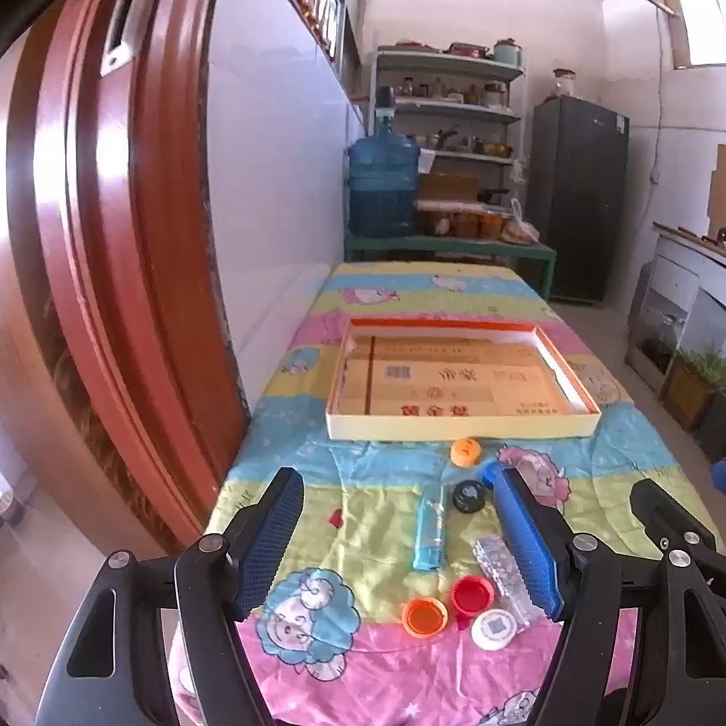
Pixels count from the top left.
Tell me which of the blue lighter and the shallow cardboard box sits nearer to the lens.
the blue lighter

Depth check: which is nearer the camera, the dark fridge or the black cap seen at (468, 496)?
the black cap

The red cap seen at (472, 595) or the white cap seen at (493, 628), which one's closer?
the white cap

